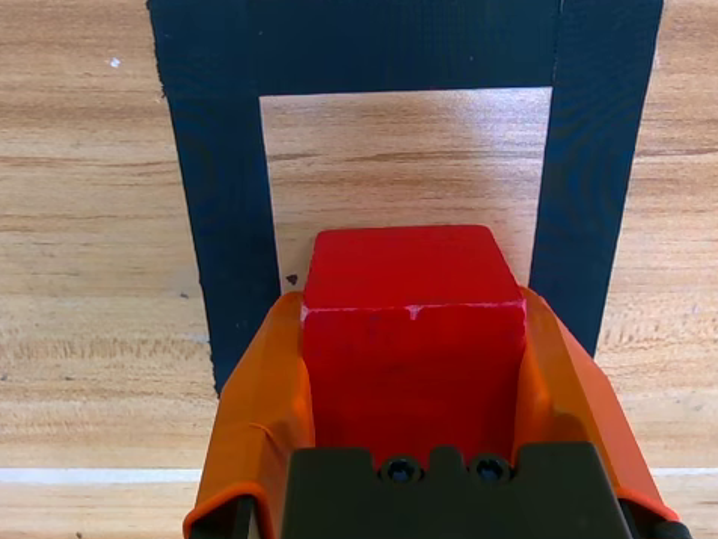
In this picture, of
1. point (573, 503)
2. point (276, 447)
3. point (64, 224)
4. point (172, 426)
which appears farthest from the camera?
point (172, 426)

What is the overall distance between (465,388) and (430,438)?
13 millimetres

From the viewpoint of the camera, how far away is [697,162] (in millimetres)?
131

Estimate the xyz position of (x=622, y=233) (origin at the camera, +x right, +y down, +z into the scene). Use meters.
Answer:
(0.062, -0.009, 0.139)

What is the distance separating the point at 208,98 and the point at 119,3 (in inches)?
0.97

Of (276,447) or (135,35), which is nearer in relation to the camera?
(276,447)

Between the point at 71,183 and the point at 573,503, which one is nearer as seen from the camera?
the point at 573,503

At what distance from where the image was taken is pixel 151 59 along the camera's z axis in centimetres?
12.5

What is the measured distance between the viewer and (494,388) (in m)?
0.111

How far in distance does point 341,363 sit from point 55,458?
0.393 ft

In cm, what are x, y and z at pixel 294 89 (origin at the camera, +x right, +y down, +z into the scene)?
(-1.4, -3.8, 12.7)

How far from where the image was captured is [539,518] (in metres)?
0.070

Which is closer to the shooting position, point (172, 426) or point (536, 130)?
point (536, 130)

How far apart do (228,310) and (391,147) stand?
0.059 metres

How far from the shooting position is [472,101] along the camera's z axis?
0.415 feet

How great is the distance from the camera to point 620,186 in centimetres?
13.4

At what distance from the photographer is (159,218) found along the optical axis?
141 mm

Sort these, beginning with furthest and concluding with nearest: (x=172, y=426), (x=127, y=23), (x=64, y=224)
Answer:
(x=172, y=426)
(x=64, y=224)
(x=127, y=23)

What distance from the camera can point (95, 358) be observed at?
0.529 ft

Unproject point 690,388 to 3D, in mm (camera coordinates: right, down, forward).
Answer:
(91, 33, 159)

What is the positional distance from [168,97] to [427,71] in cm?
5.6

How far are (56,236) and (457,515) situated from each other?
0.390ft

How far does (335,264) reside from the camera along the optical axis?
0.394 feet
